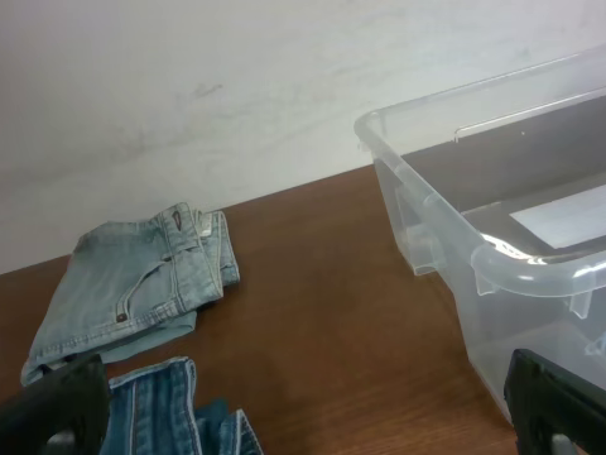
Question: Of the spot at pixel [288, 274] and the spot at pixel [340, 424], which is a longer way from the camera? Use a full sentence.
Answer: Ranking the spot at pixel [288, 274] and the spot at pixel [340, 424] by depth, the farther comes out as the spot at pixel [288, 274].

Question: Now find how far the spot at pixel [513, 49] is from the spot at pixel [340, 424]. Use a full sentence.
Answer: The real-world distance between the spot at pixel [340, 424] and the spot at pixel [513, 49] is approximately 0.569 meters.

Question: Can you tell how far the spot at pixel [360, 422] is from the camera? Use a full sentence.
Answer: The camera sees the spot at pixel [360, 422] at a depth of 0.270 meters.

Question: Check whether the distance from the camera to the spot at pixel [496, 162] is below 0.3 meters. Yes or no?
Answer: No.

Question: Compute the depth of the spot at pixel [38, 247] in camera coordinates. Use a full sentence.
Answer: The range from the camera to the spot at pixel [38, 247] is 0.635 meters.

